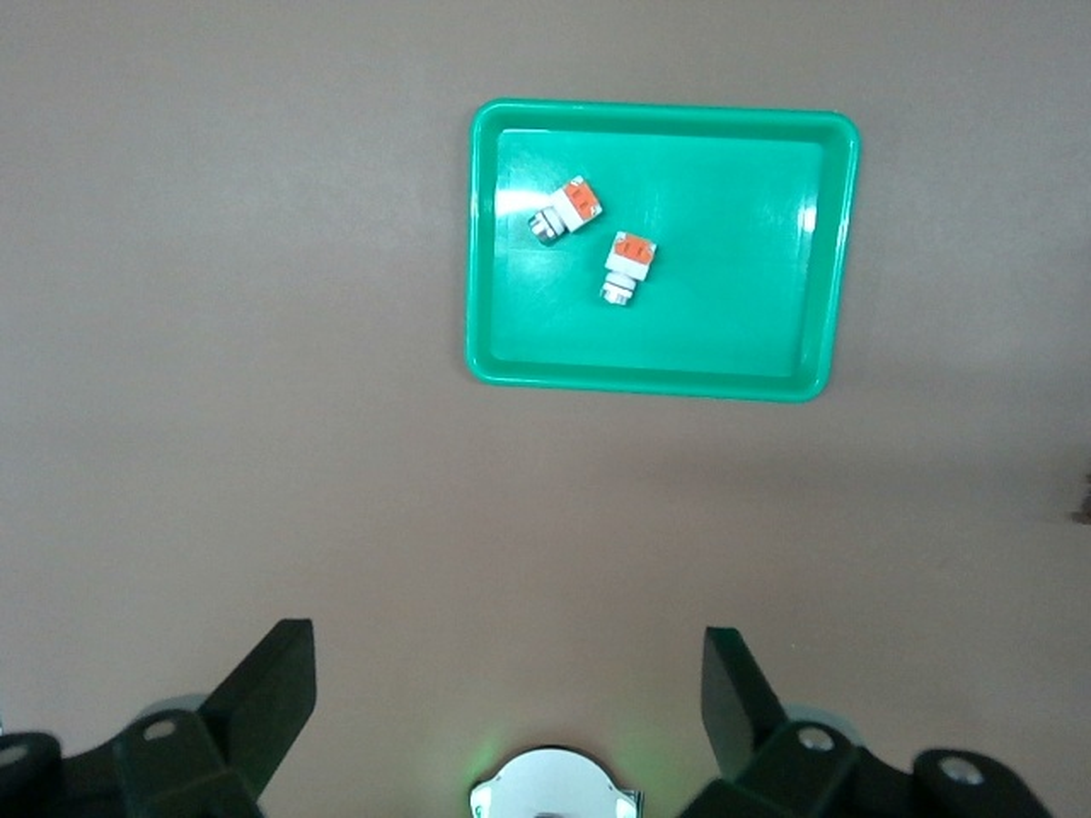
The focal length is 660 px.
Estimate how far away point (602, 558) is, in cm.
68.8
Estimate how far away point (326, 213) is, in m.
0.625
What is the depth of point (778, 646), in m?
0.700
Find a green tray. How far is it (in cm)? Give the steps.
Location: (740, 195)
Edges: (470, 243), (844, 258)
Apparent size = sqrt((844 - 470)^2 + (258 - 243)^2) = 374 px
Physical size: about 33.7 cm
Depth = focal length * physical size / apparent size = 660 * 33.7 / 374 = 59.5 cm
